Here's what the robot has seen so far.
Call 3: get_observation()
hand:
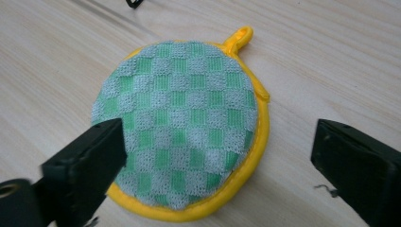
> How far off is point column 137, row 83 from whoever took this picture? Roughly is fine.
About 13 cm.
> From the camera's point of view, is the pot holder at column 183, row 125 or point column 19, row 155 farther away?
Point column 19, row 155.
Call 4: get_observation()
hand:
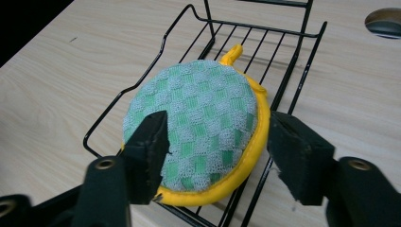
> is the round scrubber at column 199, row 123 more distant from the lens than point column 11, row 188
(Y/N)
N.
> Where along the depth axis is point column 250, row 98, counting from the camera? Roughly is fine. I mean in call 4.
About 15 cm.
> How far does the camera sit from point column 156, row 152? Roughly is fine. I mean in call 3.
About 12 cm.
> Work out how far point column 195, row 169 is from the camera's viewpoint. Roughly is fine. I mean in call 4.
About 13 cm.
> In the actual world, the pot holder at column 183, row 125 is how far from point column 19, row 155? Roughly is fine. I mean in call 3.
About 14 cm.
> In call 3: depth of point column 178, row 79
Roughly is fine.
About 13 cm.
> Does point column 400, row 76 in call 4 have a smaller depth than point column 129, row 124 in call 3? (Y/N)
N.
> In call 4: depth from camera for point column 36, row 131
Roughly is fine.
About 27 cm.
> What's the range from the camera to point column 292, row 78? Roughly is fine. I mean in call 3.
About 16 cm.
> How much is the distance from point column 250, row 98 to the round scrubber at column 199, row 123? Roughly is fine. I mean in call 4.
About 4 cm.
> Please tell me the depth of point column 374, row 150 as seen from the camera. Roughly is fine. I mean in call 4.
About 17 cm.
